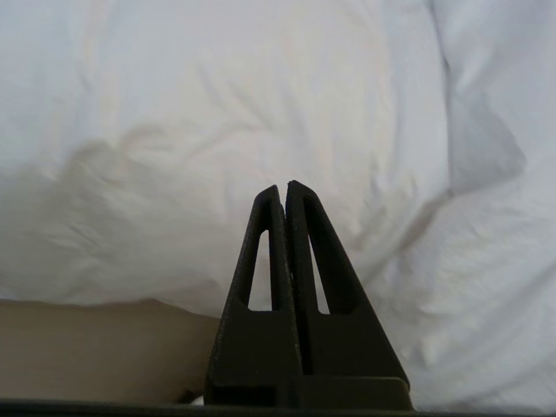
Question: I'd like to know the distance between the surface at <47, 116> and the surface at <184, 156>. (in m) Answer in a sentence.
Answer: Between the surface at <47, 116> and the surface at <184, 156>, the distance is 0.117 metres.

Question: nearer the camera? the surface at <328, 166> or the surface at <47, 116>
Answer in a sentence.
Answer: Of the surface at <328, 166> and the surface at <47, 116>, the shallower in depth is the surface at <47, 116>.

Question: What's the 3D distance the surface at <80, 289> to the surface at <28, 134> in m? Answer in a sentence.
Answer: The distance from the surface at <80, 289> to the surface at <28, 134> is 0.223 metres.

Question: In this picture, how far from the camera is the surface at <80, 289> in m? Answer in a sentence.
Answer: Relative to the camera, the surface at <80, 289> sits at a depth of 0.448 metres.

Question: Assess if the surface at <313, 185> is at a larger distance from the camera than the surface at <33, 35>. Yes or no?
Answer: yes

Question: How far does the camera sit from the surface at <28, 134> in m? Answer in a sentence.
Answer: Along the camera's viewing axis, the surface at <28, 134> is 0.298 metres out.

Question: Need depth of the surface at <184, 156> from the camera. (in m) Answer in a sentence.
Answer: The distance between the lens and the surface at <184, 156> is 0.348 metres.

